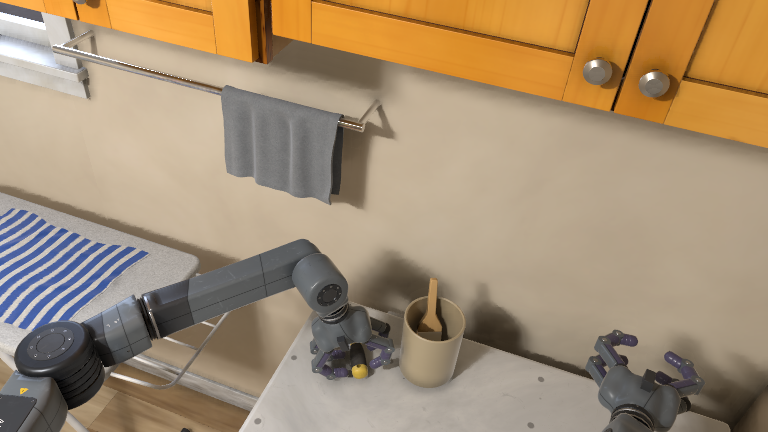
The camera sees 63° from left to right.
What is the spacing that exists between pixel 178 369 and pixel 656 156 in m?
1.708

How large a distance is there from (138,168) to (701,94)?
52.97 inches

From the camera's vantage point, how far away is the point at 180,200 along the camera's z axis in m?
1.631

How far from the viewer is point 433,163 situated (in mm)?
1284

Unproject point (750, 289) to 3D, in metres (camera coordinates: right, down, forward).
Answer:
(0.705, 0.141, 1.203)

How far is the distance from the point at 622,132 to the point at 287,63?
65.6 centimetres

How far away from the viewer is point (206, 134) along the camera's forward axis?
4.781 ft

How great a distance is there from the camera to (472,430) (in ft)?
3.948

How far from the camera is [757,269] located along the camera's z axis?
1172 mm

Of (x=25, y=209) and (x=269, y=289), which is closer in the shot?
(x=269, y=289)

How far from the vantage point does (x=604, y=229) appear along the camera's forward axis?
1.236m

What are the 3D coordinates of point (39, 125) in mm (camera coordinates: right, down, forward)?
(-908, -239, 1648)

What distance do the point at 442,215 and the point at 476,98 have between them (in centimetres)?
29.5

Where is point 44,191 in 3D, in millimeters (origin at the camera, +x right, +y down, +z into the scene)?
(-987, -71, 1817)

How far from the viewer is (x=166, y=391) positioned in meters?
2.188

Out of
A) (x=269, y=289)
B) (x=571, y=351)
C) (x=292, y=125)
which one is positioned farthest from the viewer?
(x=571, y=351)

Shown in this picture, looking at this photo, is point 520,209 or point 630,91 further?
point 520,209

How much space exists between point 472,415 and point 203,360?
1151mm

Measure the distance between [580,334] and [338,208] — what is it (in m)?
0.624

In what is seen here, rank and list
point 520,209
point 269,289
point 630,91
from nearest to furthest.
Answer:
point 630,91 < point 269,289 < point 520,209

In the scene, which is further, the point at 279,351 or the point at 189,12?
the point at 279,351

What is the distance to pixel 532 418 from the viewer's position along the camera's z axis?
1.233 metres

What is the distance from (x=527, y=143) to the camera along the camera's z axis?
1182mm
